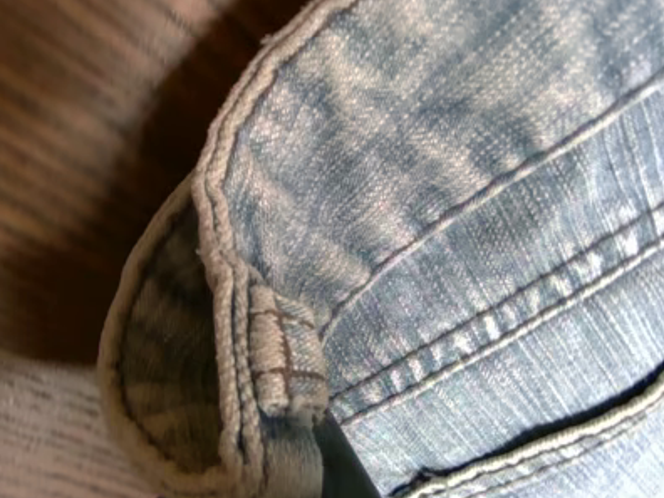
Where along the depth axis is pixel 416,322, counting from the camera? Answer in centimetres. 11.3 centimetres
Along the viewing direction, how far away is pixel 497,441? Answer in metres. 0.135 metres
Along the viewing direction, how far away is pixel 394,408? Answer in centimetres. 11.7 centimetres
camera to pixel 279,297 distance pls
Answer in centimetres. 9.2 centimetres
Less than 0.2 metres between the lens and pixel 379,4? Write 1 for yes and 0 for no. 1
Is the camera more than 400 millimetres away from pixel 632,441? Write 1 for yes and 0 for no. 0
